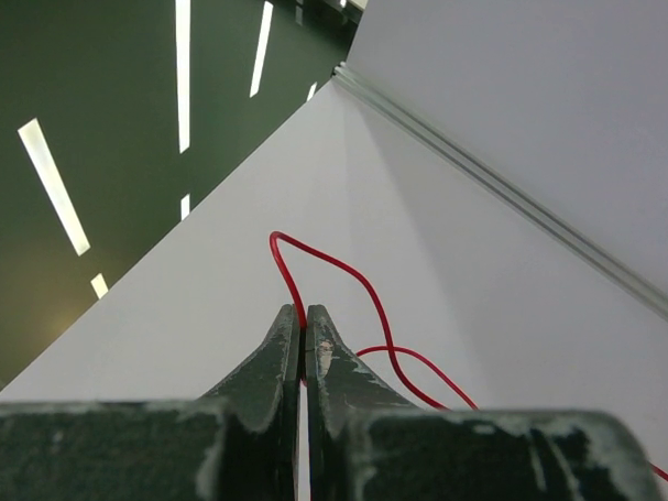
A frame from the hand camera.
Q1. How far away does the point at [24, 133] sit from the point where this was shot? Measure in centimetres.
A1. 169.2 cm

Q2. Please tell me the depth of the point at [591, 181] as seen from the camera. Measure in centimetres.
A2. 85.9 cm

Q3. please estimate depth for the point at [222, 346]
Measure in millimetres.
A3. 705 mm

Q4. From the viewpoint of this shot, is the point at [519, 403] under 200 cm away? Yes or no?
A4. yes

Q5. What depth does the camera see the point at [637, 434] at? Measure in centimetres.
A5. 82.2 cm

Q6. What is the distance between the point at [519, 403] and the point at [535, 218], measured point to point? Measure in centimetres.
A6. 37.0 cm

